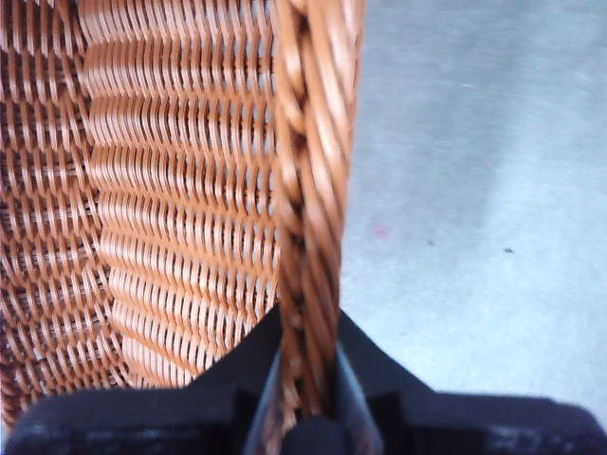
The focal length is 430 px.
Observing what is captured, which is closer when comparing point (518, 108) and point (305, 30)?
point (305, 30)

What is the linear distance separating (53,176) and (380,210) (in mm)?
212

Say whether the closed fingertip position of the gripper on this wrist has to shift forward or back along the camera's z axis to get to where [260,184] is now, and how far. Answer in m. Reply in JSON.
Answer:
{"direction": "forward", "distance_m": 0.040}

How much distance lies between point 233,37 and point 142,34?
5.6 cm

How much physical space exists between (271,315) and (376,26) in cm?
26.1

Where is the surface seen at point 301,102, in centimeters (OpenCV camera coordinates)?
(-0.2, -2.6, 9.1)

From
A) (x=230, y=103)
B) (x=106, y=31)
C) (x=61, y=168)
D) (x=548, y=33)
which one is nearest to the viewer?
(x=230, y=103)

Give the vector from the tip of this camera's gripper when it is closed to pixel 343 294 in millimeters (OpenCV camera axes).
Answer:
(26, 28, 202)

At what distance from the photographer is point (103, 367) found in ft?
0.810

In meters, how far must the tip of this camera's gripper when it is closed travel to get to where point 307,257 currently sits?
0.043

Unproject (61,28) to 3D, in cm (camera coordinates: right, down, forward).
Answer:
(-12.8, -10.1, 21.9)

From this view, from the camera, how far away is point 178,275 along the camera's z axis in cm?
20.7

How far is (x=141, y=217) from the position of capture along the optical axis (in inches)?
8.52

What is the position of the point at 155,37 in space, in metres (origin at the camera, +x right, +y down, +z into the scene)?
(-0.070, -0.085, 0.194)

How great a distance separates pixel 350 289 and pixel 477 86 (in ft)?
0.569

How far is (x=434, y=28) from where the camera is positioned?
300 millimetres

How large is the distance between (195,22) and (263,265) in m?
0.105

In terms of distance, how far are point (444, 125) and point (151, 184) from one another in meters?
0.206

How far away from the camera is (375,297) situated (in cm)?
33.1

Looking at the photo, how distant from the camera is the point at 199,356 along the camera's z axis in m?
0.204

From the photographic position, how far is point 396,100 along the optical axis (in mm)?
310

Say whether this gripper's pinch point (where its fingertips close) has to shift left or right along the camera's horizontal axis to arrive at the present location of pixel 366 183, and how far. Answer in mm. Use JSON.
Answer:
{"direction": "right", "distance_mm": 42}

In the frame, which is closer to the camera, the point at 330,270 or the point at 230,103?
the point at 330,270

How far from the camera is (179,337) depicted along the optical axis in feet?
0.694

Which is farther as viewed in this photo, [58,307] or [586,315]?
[586,315]

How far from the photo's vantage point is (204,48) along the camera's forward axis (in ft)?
0.585

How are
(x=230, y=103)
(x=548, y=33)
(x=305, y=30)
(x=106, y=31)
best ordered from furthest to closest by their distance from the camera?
(x=548, y=33), (x=106, y=31), (x=230, y=103), (x=305, y=30)
